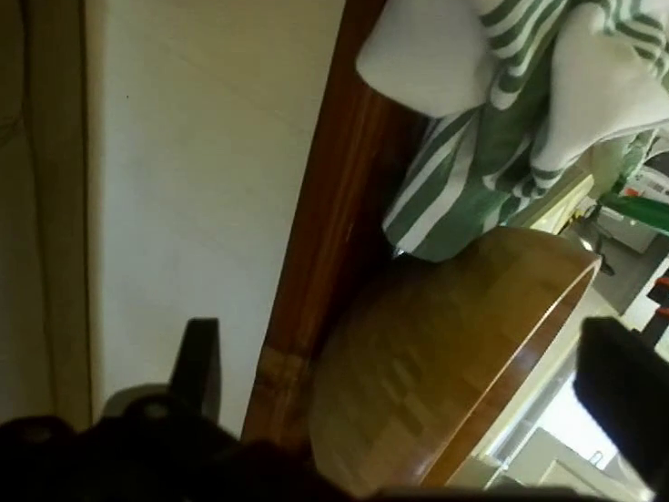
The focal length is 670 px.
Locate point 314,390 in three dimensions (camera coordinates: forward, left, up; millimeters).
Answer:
(481, 15, -100)

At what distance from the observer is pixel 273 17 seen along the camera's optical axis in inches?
19.58

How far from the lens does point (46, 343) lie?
835 mm

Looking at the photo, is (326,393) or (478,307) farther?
(326,393)

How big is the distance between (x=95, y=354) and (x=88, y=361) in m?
0.01

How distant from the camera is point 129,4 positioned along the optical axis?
0.59m

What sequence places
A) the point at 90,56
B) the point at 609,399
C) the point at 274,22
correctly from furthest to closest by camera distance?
the point at 90,56 → the point at 274,22 → the point at 609,399

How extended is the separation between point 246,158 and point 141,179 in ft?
0.56

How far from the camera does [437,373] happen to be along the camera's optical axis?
39.6cm

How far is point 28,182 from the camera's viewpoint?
0.67 metres

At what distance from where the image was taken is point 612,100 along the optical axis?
339 millimetres

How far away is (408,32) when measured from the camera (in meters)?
0.28

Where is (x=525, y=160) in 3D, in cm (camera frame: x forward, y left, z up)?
(36.7, -10.1, 4.8)

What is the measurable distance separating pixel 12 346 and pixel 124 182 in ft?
0.83

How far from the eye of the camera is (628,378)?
142mm

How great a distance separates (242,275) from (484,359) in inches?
13.08

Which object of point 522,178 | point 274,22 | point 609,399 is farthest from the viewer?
point 274,22

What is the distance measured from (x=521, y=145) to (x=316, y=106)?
0.657 ft

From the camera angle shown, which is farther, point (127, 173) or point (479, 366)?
point (127, 173)

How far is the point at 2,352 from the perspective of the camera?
0.78 metres

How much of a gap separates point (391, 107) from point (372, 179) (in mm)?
52

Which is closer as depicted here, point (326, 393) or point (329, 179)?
point (329, 179)

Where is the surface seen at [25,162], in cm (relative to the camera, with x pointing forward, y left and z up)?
(64.9, 31.1, 8.9)
